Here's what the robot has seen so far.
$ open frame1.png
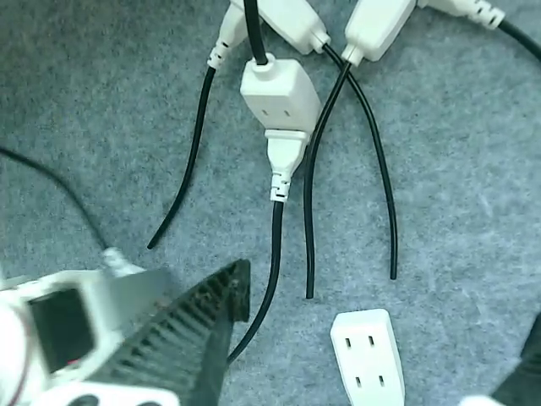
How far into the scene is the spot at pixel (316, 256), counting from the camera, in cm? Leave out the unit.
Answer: 22.1
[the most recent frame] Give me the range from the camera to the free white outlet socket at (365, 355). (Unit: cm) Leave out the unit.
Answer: 19.7
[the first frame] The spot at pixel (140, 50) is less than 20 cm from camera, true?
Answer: No
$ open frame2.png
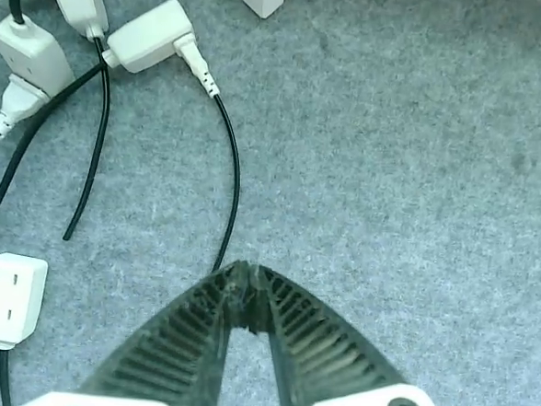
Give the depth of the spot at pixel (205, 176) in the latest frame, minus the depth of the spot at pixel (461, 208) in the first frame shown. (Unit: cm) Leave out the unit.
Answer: 8.4
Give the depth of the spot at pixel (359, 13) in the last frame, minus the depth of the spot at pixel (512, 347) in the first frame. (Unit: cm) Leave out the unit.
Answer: 9.7
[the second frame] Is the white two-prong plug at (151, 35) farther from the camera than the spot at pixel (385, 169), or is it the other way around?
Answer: spot at pixel (385, 169)
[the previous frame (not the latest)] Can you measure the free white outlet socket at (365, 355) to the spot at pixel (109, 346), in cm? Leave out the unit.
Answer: 12.3
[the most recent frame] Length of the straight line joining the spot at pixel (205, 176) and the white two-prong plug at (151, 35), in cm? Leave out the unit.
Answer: 9.0
